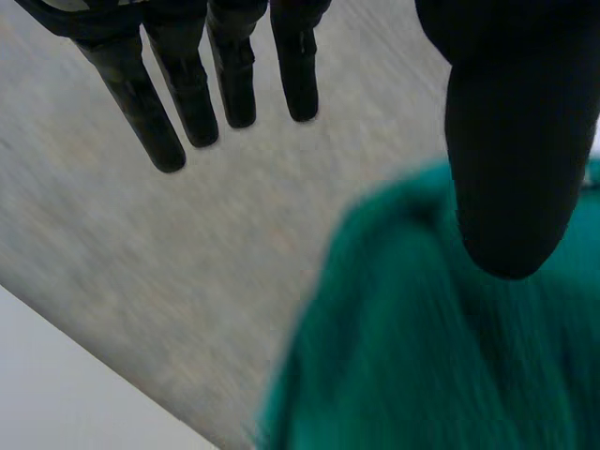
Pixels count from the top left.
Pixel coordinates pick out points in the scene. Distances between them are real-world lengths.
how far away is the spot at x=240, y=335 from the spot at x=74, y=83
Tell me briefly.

Estimated: 370 mm.

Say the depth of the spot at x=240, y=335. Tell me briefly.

484 mm, roughly.

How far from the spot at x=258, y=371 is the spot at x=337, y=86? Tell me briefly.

Approximately 400 mm.

